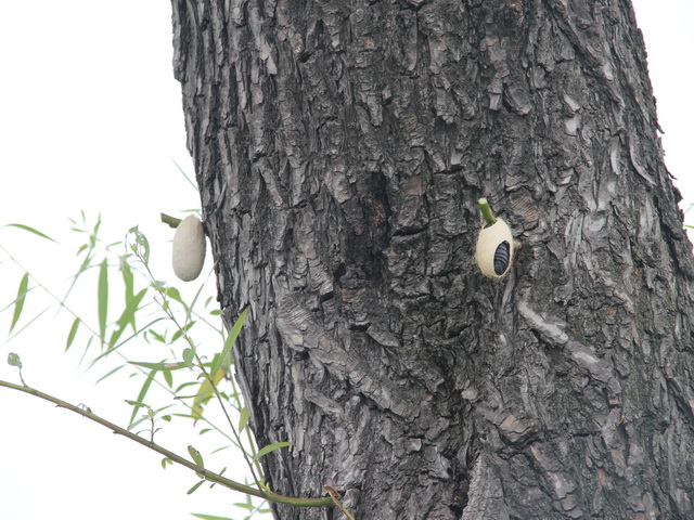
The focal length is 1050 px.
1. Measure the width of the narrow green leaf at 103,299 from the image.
0.7 centimeters
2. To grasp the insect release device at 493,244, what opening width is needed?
2.6 centimeters
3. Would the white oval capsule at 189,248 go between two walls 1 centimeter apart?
no
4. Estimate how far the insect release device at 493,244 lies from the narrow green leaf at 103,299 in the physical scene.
27.0 centimeters
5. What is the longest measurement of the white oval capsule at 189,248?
4.9 centimeters
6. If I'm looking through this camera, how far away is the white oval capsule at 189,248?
77.0 centimeters
